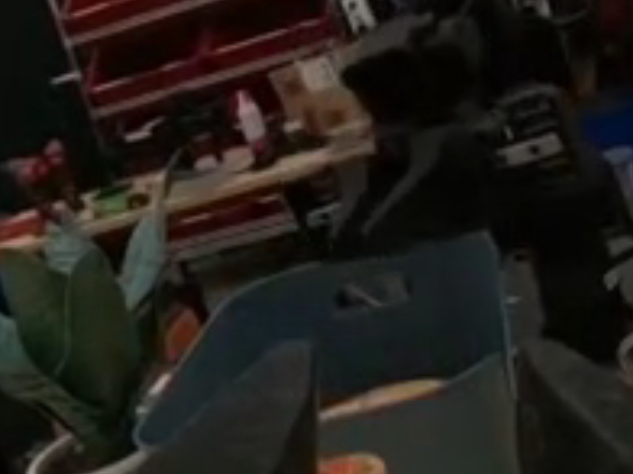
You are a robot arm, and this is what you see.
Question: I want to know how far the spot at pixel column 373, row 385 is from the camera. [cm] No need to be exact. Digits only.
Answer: 74

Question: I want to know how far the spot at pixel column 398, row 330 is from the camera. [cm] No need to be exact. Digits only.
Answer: 73

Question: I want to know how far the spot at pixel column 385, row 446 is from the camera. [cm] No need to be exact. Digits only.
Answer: 47

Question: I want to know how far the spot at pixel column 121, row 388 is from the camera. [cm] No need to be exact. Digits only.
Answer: 64

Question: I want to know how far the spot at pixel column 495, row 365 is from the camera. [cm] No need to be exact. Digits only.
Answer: 48

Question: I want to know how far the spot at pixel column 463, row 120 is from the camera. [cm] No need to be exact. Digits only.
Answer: 58

